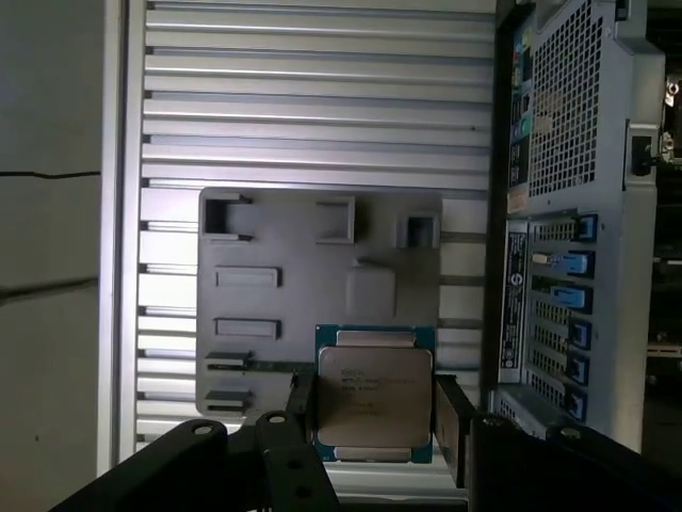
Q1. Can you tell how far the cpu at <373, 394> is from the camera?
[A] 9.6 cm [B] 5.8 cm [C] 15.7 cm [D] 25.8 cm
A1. [C]

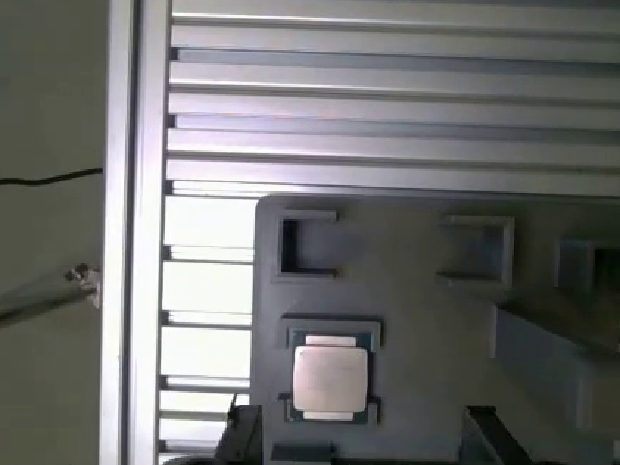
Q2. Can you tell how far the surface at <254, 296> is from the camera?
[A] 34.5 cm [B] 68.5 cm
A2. [A]

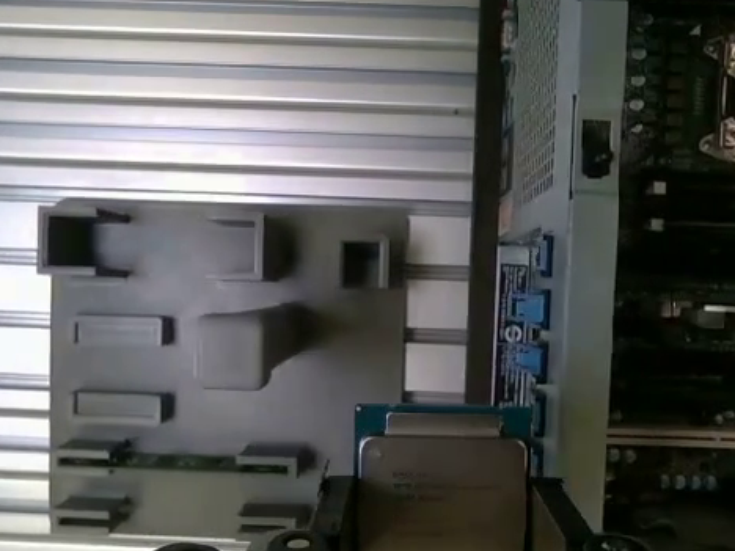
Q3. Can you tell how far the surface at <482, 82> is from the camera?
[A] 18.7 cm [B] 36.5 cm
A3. [B]

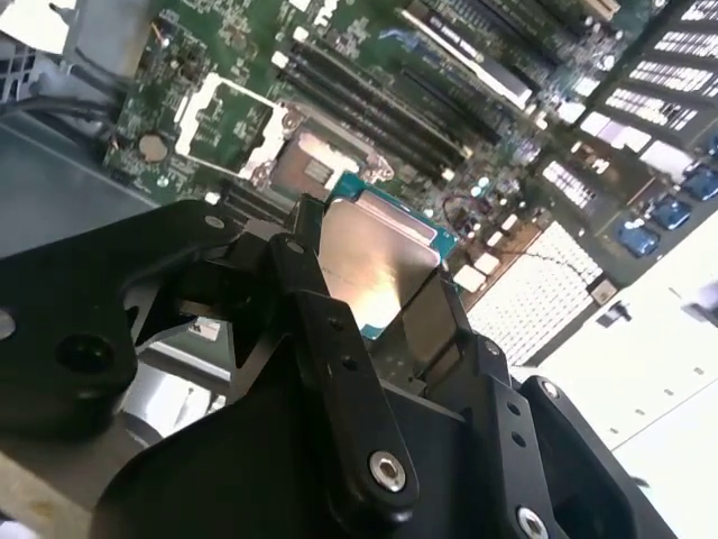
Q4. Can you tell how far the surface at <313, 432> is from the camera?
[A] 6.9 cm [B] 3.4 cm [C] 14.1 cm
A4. [A]

